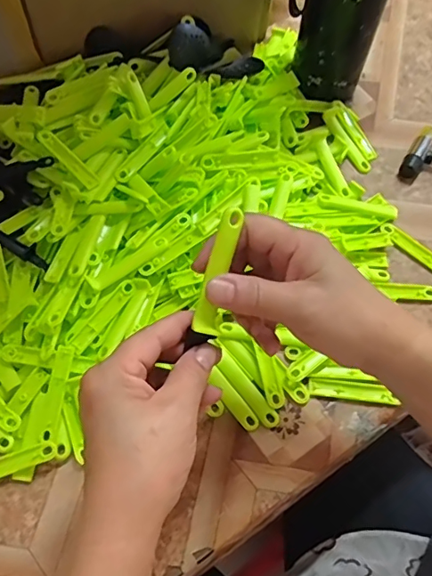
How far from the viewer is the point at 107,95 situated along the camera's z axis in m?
0.480

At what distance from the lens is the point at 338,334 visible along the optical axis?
29.0cm

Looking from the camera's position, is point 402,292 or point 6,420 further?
point 402,292

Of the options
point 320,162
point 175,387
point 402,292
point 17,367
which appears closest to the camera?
point 175,387

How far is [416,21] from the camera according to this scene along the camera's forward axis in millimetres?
622

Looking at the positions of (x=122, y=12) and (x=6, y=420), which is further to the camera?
(x=122, y=12)

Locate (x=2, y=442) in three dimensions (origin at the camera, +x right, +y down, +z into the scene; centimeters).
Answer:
(-16.2, 11.7, 37.5)

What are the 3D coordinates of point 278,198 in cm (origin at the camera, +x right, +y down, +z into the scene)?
(5.7, -8.1, 46.9)

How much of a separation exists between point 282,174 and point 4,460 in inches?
13.27

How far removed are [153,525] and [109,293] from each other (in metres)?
0.222

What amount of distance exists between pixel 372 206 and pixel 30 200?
319 millimetres

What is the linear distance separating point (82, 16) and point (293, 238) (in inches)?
13.37

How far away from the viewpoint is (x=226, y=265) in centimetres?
30.6

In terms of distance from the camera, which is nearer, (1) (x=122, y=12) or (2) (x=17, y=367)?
(2) (x=17, y=367)

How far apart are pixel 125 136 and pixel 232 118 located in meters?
0.105

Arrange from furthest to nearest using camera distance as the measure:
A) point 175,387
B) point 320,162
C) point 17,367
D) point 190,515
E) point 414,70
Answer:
1. point 414,70
2. point 320,162
3. point 17,367
4. point 190,515
5. point 175,387

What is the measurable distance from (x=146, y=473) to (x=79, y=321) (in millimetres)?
201

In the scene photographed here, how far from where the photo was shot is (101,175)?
0.462m

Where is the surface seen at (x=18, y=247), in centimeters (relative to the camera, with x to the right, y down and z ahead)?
(-16.9, -3.4, 43.2)

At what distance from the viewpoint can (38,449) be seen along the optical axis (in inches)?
14.63

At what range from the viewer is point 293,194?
0.488 m

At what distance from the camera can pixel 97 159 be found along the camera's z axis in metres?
0.468

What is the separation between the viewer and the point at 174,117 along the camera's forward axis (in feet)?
1.627
